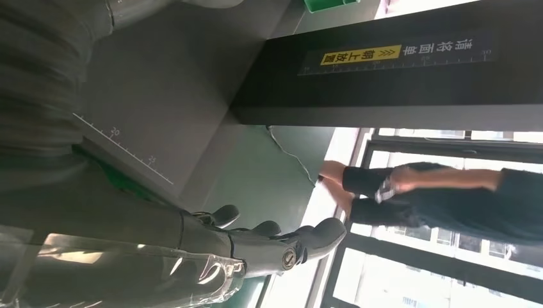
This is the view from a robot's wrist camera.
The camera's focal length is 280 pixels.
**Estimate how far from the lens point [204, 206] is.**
39.1 cm.

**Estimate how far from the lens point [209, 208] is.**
40.3 cm.

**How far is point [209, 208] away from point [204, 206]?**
1.4 cm.

